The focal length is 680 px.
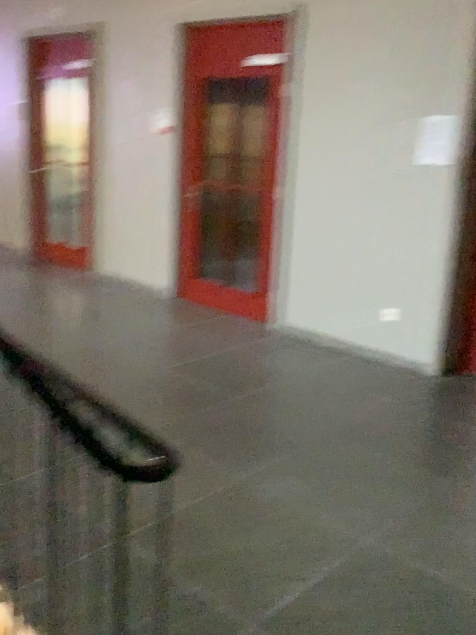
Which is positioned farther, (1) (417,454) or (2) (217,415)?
(2) (217,415)

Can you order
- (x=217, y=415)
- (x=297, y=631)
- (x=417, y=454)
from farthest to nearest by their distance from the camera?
(x=217, y=415)
(x=417, y=454)
(x=297, y=631)

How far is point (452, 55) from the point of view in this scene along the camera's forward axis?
428 centimetres

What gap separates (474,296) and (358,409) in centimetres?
128

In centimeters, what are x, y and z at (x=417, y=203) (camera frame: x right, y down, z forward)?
(123, -78, 461)

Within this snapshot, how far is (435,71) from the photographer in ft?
14.3

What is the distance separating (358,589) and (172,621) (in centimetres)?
65

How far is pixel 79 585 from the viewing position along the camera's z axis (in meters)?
2.25

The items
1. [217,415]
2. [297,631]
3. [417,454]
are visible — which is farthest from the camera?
[217,415]

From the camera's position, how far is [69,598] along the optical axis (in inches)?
85.9

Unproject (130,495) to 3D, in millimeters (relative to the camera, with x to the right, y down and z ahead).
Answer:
(-447, 743, 2878)

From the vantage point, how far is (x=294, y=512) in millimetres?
2829

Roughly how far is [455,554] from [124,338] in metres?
2.96

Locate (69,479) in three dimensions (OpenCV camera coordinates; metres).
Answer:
(-0.70, 0.67, 2.87)

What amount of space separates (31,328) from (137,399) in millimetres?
1404

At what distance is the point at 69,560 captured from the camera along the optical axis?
2.34 m

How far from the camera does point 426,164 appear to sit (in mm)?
4518

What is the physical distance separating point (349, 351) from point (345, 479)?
1954 mm

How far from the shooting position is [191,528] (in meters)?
2.67

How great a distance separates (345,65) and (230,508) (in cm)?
336

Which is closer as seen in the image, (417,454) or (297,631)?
(297,631)

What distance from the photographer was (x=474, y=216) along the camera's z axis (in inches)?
175
